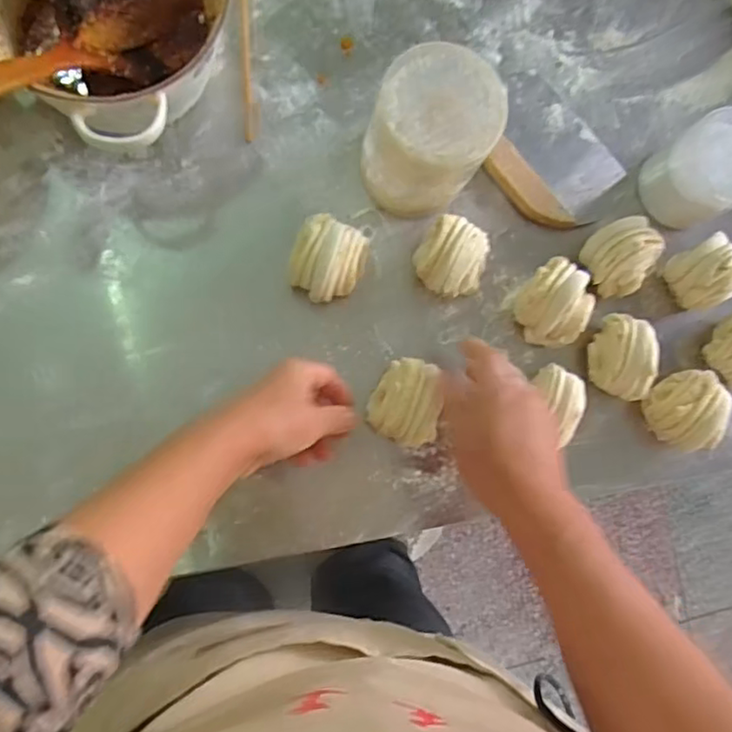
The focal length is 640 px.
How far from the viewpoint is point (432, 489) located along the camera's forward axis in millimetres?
568

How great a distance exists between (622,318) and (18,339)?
51.6cm

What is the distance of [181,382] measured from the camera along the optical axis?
0.546m

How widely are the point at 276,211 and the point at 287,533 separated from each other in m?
0.281

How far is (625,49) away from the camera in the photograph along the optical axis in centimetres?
63.7

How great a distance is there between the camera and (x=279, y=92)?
1.924 ft

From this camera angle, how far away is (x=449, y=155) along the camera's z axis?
481 mm

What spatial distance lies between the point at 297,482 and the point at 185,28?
405 mm

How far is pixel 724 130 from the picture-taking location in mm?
554

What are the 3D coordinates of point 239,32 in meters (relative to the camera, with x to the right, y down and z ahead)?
(-0.116, -0.305, 0.585)

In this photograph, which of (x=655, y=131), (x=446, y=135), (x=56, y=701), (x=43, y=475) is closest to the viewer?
(x=56, y=701)

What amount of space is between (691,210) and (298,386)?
15.45 inches

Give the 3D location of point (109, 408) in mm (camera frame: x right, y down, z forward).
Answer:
(-215, 35, 537)

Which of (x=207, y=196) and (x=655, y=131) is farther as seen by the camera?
(x=655, y=131)

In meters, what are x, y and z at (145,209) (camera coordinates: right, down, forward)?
(-0.192, -0.136, 0.558)

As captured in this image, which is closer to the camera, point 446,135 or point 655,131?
point 446,135

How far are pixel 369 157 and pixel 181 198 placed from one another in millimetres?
170

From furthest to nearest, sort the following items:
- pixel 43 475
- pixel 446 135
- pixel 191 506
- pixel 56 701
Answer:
pixel 43 475, pixel 446 135, pixel 191 506, pixel 56 701

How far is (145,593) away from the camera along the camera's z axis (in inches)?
13.56

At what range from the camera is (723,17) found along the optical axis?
65.2 cm

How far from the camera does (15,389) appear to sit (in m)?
0.522

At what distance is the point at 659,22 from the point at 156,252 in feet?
1.783
